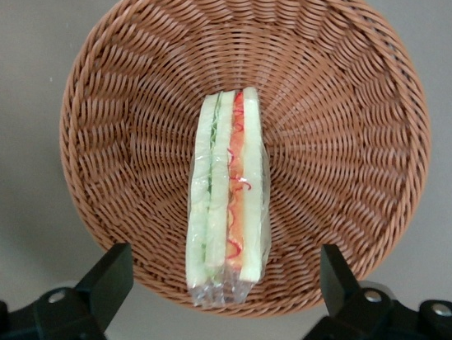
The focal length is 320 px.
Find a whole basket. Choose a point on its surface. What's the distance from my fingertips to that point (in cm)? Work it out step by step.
Where the fingertips would meet: at (228, 248), depth ≈ 16.3 cm
Whole basket: at (218, 24), depth ≈ 27.2 cm
Ahead = object depth - fingertip depth = 27.2 - 16.3 = 10.9 cm
Right of the fingertips ≈ -1.7 cm
Down from the fingertips ≈ -15.6 cm
Distance = sqrt(ahead^2 + right^2 + down^2) = sqrt(10.9^2 + (-1.7)^2 + (-15.6)^2) = 19.1 cm
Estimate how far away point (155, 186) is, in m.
0.308
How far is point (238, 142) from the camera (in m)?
0.236
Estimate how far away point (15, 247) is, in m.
0.345
